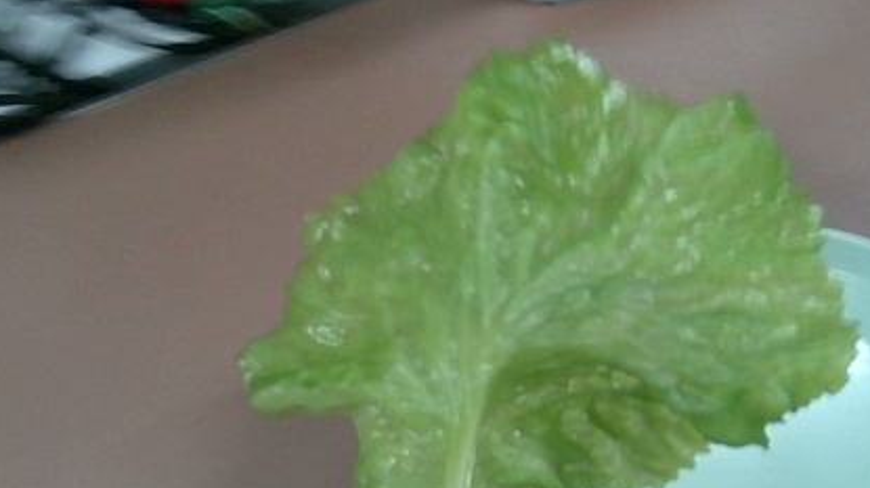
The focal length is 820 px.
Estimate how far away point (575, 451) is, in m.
0.20
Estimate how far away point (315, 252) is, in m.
0.20
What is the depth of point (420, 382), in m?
0.19
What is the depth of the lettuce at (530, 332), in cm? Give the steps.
Actual span ~ 13.0 cm
Opposite edges: (357, 476), (767, 137)
Span in pixels = sqrt((767 - 357)**2 + (476 - 137)**2) = 532 px
Distance from the camera = focal length * actual span / span in pixels = 820 * 13.0 / 532 = 20.0 cm
